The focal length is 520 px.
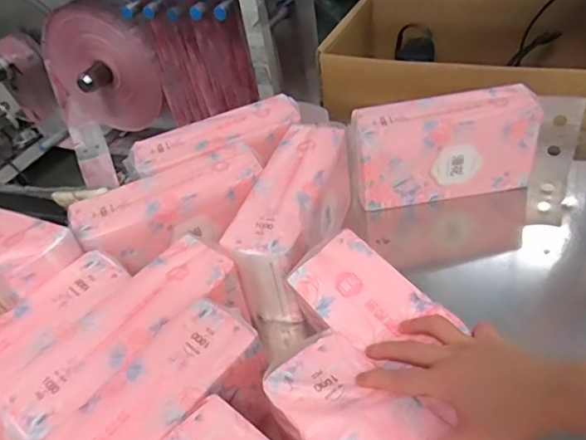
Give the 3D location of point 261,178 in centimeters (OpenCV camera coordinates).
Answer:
(-4.0, -5.4, 67.3)

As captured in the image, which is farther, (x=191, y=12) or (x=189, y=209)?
(x=191, y=12)

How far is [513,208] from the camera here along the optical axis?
78.2cm

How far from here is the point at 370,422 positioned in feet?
1.35

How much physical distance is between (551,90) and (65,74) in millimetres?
1715

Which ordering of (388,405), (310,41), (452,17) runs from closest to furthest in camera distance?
(388,405), (452,17), (310,41)

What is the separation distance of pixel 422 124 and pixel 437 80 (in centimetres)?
24.3

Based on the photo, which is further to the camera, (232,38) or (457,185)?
(232,38)

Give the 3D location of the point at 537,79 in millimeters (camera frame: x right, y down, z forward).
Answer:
(407, -234, 864)

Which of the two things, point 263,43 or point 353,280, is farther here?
point 263,43

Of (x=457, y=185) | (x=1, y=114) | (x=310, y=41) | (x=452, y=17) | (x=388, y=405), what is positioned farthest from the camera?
(x=1, y=114)

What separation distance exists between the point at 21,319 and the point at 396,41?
1.01 m

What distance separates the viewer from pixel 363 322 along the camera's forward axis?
49.0cm

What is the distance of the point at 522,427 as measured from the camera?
1.201ft

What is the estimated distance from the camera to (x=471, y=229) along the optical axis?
795 millimetres

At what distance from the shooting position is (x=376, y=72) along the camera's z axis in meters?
0.95

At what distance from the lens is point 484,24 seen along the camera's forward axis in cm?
120.3

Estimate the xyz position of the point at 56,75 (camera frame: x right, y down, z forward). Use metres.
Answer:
(-0.897, -0.547, 1.972)

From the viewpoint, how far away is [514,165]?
0.75 m

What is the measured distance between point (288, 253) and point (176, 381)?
0.18m

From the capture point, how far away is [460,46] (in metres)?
1.30

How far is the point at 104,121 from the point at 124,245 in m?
1.49

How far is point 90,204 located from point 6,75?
166.9cm
